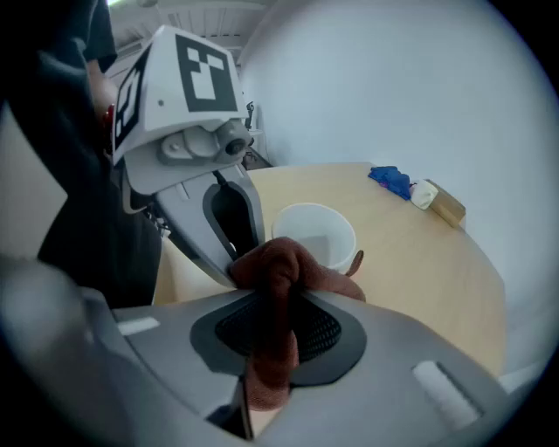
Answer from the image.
The real-world distance between the point at [175, 291] and the reddish-brown cloth @ [279, 266] is approximately 7 inches.
The camera depth at the reddish-brown cloth @ [279, 266] is 4 inches.
The point at [242, 139] is at a depth of 4 inches.
Along the camera's viewing axis, the point at [192, 177] is 3 inches out.
